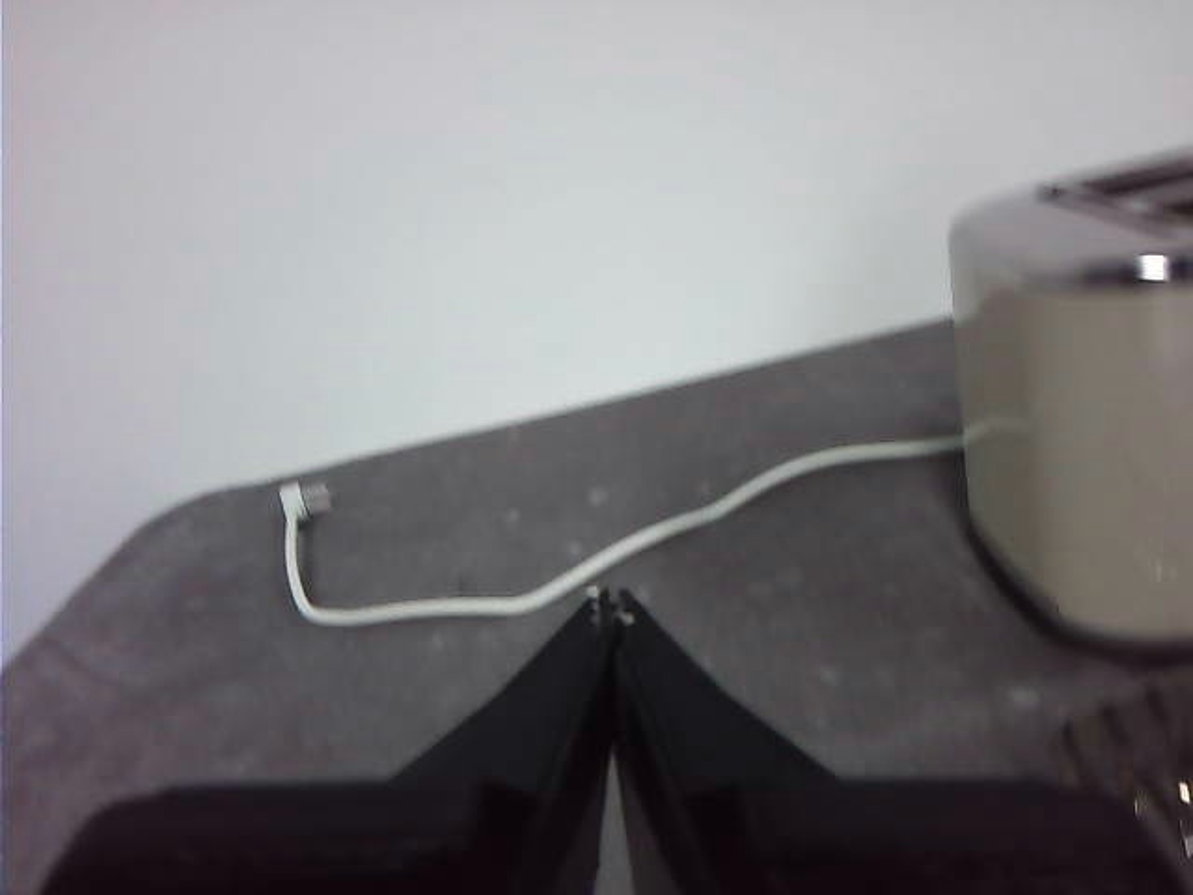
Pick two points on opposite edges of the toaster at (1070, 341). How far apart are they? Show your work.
Real size ~ 20.3 cm
Opposite edges: (1070, 176), (1070, 625)
Apparent size = 625 - 176 = 449 px
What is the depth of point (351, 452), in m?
0.797
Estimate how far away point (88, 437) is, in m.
0.768
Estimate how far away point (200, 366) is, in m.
0.750
